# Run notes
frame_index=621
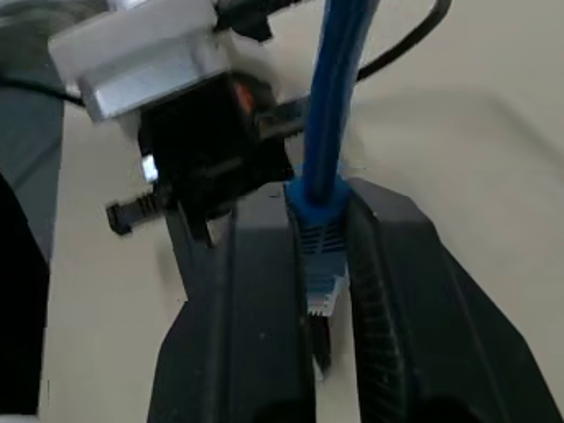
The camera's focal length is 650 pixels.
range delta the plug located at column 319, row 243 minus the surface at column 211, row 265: 2.3cm
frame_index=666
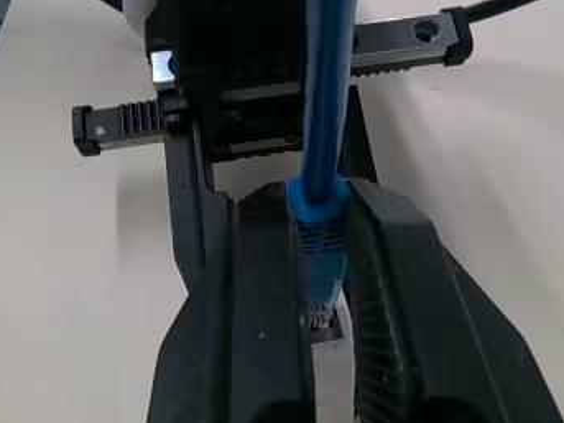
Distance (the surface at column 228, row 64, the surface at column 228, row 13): 1.1cm
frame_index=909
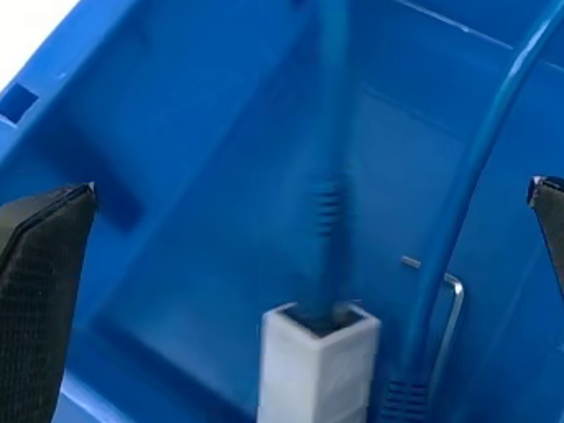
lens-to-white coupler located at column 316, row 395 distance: 15.3cm
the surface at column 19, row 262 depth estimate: 7.2cm
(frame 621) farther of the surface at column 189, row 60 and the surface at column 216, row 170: The surface at column 216, row 170
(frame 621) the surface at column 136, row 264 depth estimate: 29.0cm
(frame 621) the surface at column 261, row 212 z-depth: 8.1cm
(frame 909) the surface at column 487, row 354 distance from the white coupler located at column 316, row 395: 5.4cm
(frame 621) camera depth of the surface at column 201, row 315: 6.8cm
